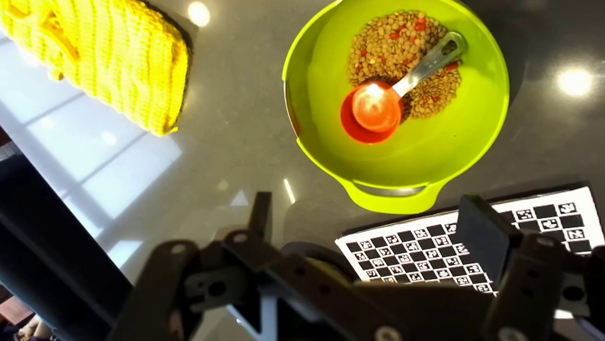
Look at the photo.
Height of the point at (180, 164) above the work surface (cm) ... 0
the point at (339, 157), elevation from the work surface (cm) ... 6
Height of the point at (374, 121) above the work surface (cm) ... 4
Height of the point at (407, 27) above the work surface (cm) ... 2
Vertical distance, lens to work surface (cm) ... 37
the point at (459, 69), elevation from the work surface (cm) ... 2
